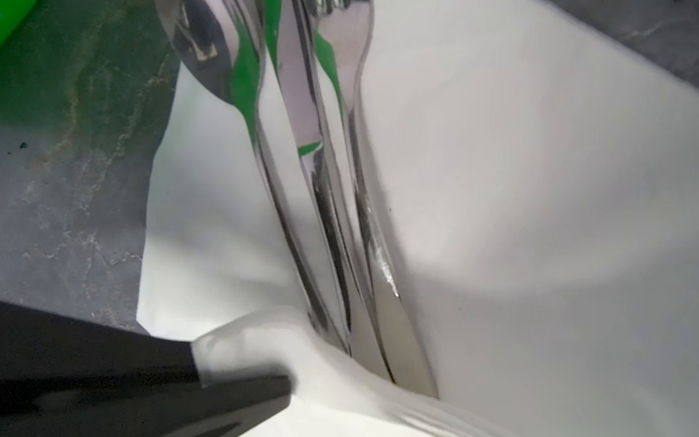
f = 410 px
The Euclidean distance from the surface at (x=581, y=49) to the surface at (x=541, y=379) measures eight centimetres.
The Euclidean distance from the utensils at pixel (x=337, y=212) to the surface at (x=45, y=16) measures eighteen centimetres.
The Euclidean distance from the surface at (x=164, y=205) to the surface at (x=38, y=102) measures ten centimetres.
